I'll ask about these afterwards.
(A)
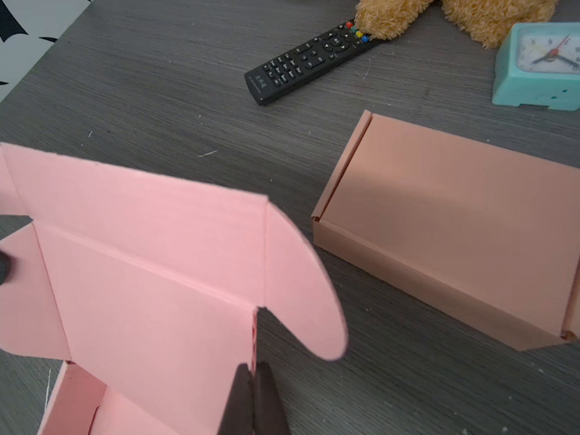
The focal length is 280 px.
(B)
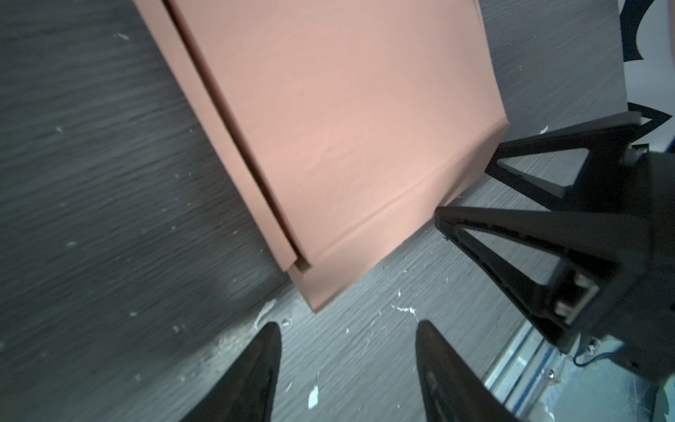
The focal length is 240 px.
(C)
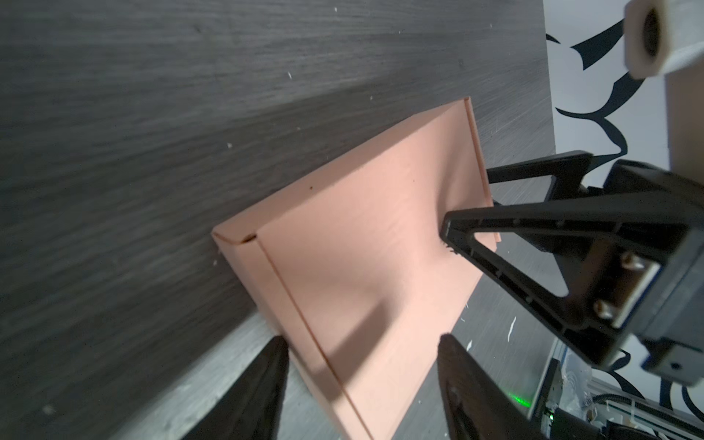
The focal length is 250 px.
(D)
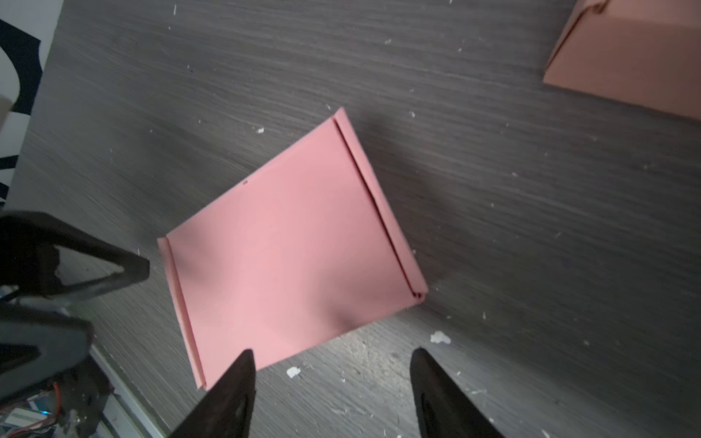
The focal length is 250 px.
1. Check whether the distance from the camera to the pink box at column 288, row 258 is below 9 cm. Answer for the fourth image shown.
No.
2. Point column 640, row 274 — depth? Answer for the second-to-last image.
8.6 cm.
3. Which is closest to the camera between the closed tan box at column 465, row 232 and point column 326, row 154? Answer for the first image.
The closed tan box at column 465, row 232.
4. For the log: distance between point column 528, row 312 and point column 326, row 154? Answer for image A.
17.9 cm.
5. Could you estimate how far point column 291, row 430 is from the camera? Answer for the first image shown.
19.7 cm.
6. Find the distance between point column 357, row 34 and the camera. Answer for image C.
14.6 cm.
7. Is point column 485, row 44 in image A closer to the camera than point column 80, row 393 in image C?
No.
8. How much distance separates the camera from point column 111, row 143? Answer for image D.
27.9 cm.
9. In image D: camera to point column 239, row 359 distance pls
8.5 cm.
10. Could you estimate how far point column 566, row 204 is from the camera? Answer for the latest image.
12.9 cm.
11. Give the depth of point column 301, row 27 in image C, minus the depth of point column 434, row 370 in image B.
4.7 cm.
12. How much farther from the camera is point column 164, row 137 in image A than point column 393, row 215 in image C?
21.8 cm.
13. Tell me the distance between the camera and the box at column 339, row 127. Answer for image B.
9.1 cm.
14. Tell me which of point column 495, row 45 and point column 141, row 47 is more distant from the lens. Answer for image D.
Point column 141, row 47.
